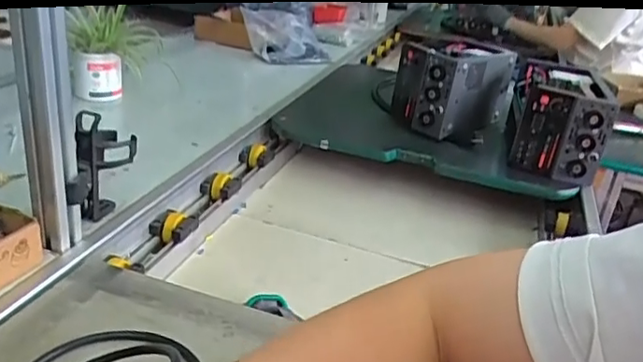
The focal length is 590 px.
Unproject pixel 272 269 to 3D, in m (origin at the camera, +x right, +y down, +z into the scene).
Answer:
(-0.077, 0.138, 0.925)

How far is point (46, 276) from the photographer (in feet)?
2.240

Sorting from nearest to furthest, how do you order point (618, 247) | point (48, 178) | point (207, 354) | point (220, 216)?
point (618, 247) → point (207, 354) → point (48, 178) → point (220, 216)

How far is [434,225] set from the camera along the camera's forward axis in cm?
99.8

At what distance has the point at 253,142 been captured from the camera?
1154mm

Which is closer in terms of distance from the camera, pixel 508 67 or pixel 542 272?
pixel 542 272

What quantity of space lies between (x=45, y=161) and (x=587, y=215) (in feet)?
2.728

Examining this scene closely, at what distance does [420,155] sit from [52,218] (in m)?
0.679

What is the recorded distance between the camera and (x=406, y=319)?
0.990 ft

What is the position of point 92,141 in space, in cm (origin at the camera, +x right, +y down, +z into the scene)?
(-27.7, -4.8, 71.3)

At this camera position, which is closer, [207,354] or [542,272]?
[542,272]

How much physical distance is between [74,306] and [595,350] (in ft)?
1.827

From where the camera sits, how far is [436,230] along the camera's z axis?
3.271ft

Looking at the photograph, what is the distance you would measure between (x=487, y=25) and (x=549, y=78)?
5.005ft

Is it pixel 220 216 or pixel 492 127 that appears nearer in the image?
pixel 220 216

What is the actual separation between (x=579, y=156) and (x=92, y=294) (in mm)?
856

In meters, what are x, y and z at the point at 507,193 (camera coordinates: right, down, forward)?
(0.334, 0.023, 1.058)

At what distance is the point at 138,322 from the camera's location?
624 millimetres

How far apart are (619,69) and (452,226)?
141.7 cm

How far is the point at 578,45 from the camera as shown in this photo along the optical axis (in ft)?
6.962

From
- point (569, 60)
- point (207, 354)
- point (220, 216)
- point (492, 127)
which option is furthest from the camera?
point (569, 60)

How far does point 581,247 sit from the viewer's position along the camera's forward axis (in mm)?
279

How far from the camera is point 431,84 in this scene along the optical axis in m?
1.210
